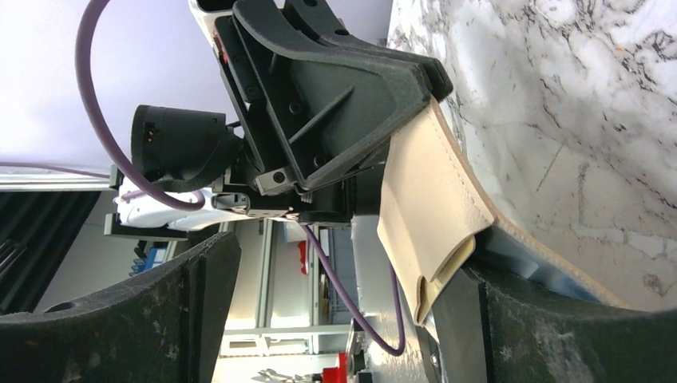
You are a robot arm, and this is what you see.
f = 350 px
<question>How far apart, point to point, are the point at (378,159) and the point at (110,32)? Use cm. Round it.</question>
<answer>57 cm</answer>
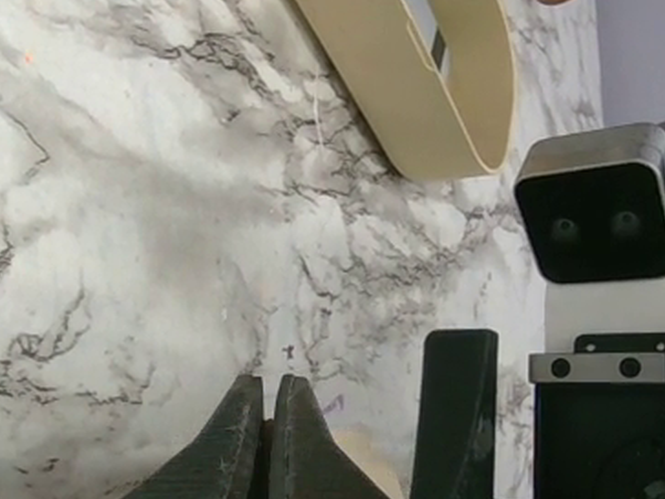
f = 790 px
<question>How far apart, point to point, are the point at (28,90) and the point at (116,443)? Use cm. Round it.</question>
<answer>9 cm</answer>
